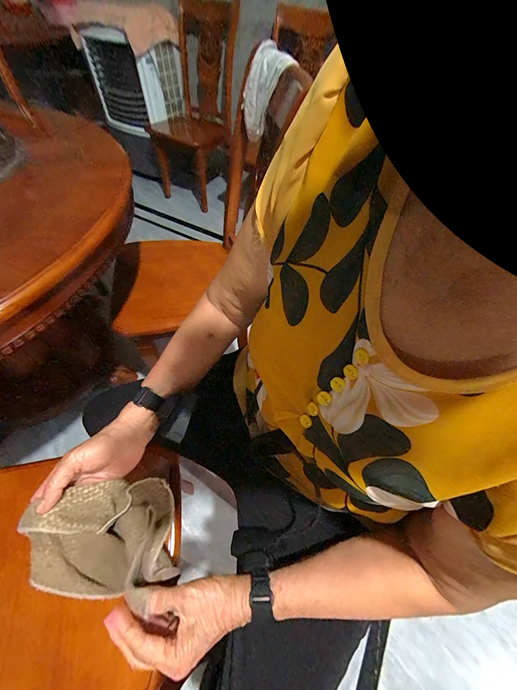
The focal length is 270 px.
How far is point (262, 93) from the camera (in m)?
0.60
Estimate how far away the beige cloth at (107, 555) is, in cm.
32.2
